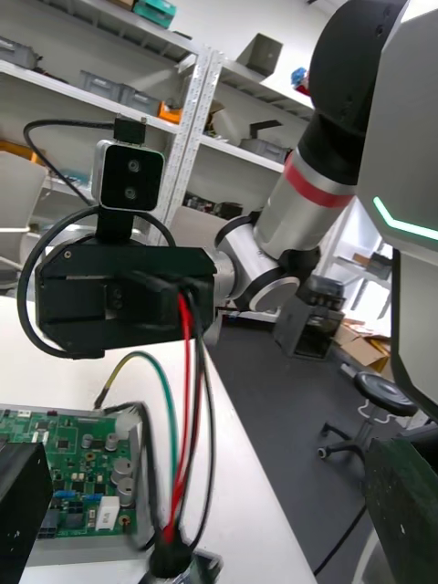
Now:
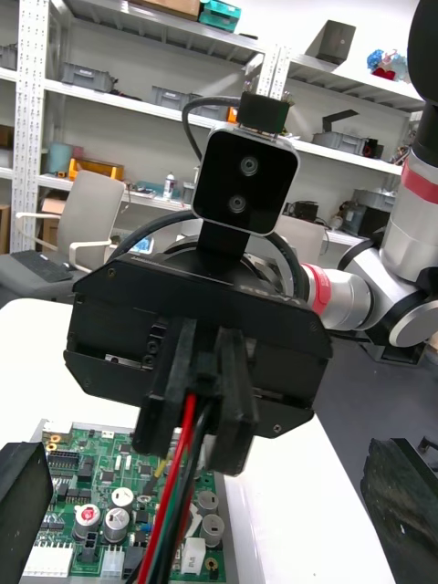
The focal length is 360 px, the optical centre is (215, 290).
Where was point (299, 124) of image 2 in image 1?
[228, 128]
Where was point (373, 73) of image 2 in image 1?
[296, 89]
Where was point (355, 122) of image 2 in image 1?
[279, 132]
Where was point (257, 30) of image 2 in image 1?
[192, 30]
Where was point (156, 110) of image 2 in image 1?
[84, 96]
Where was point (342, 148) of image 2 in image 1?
[266, 155]
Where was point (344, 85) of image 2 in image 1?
[270, 96]
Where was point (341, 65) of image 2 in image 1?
[268, 77]
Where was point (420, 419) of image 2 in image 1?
[325, 407]
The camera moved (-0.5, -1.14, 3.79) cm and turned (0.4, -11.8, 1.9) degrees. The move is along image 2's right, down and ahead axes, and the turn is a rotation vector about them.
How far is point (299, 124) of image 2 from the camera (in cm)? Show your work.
In image 1: (228, 128)
Lens distortion: small
With the camera's turn undone = (228, 128) rotated by (-0.4, 11.8, -1.9) degrees = (298, 125)
Shift in x = 298 - 299 = -1 px, too small to triangulate
Depth by eye ≈ 278.8 cm
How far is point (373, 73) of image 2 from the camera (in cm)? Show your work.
In image 1: (296, 89)
Lens distortion: small
With the camera's turn undone = (296, 89) rotated by (-0.4, 11.8, -1.9) degrees = (371, 74)
Shift in x = 371 - 373 = -2 px, too small to triangulate
Depth by eye ≈ 240.7 cm
